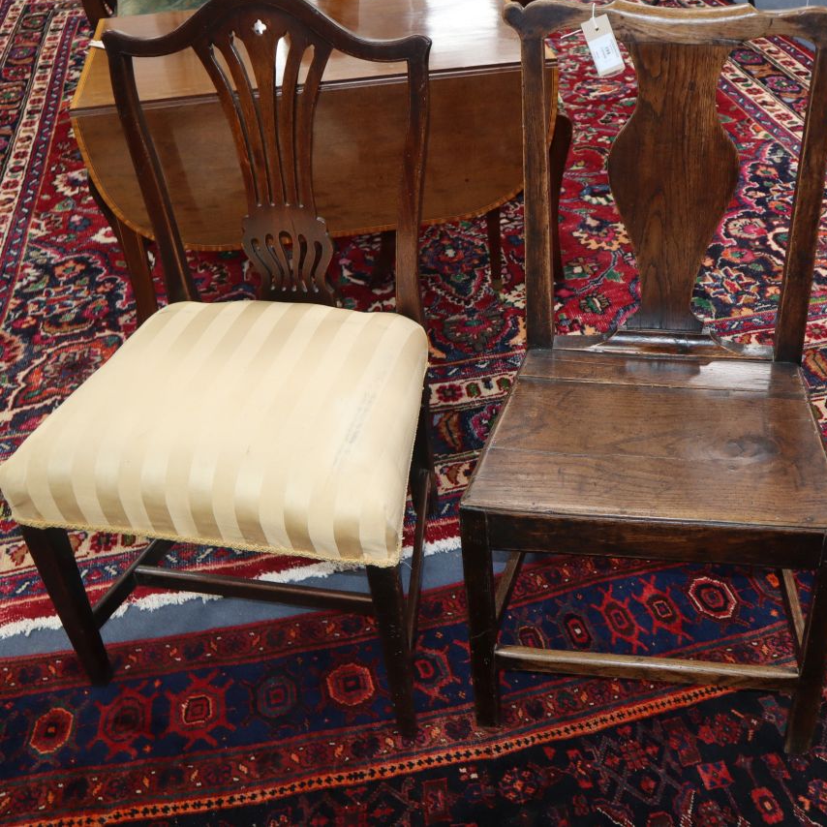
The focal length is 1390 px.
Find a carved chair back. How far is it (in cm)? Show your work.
Location: (679, 160)
Opposite edges: (658, 346), (693, 9)
Apparent size = √((693 − 658)² + (346 − 9)²) = 339 px
True size ≈ 46.8 cm
Distance from the camera = focal length × true size / apparent size = 1390 × 46.8 / 339 = 191.9 cm
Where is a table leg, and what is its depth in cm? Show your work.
Location: (132, 258)
Opposite edges: (89, 174), (153, 312)
Apparent size = √((153 − 89)² + (312 − 174)²) = 152 px
True size ≈ 29.0 cm
Distance from the camera = focal length × true size / apparent size = 1390 × 29.0 / 152 = 265.2 cm
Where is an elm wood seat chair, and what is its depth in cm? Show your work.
Location: (663, 372)
Opposite edges: (646, 674), (687, 12)
Apparent size = √((687 − 646)² + (674 − 12)²) = 663 px
True size ≈ 90.4 cm
Distance from the camera = focal length × true size / apparent size = 1390 × 90.4 / 663 = 189.5 cm
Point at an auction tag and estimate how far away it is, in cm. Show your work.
Location: (602, 45)
Opposite edges: (593, 15), (613, 75)
Apparent size = √((613 − 593)² + (75 − 15)²) = 63 px
True size ≈ 8.3 cm
Distance from the camera = focal length × true size / apparent size = 1390 × 8.3 / 63 = 183.1 cm
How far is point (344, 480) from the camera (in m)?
1.816
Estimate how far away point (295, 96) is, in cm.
201.5
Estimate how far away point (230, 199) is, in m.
2.585
